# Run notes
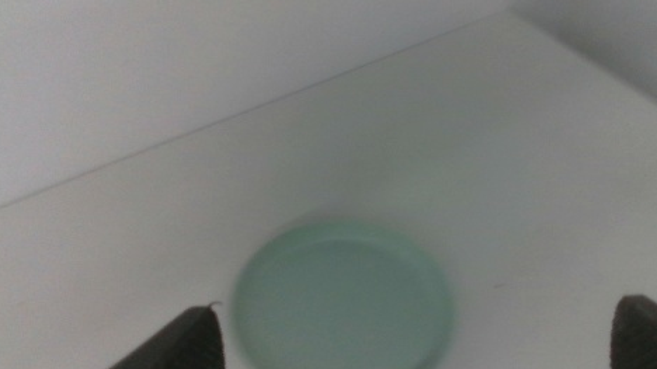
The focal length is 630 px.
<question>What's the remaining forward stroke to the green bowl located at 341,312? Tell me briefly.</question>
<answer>About 14.8 inches.</answer>
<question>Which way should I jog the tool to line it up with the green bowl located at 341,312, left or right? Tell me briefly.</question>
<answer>I'd say left.</answer>
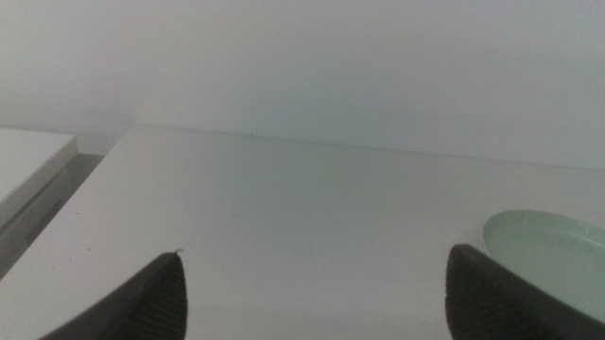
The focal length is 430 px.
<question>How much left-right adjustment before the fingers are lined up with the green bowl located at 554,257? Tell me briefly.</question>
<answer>Best guess: 10.1 inches right.</answer>
